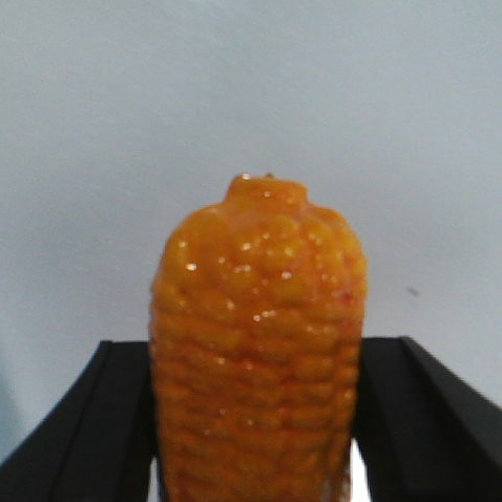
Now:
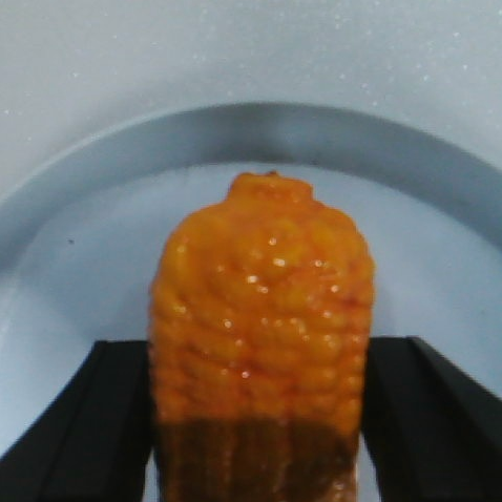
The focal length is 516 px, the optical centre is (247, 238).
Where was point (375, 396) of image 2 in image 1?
on the gripper
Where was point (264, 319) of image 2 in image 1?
moved
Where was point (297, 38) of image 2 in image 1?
out of view
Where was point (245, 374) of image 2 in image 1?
moved
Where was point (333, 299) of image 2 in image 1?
moved
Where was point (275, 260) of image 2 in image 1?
moved
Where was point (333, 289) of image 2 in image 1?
moved
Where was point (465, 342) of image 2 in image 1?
out of view
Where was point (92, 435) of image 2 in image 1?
on the gripper
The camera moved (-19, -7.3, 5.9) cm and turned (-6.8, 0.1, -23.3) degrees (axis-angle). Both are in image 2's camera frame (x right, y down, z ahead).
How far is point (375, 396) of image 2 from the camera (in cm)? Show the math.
In image 1: it moves with the camera, so can't triangulate
Estimated depth ≈ 9.9 cm
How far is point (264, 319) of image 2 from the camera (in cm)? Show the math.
In image 1: it moved, so can't triangulate
Estimated depth ≈ 8.8 cm
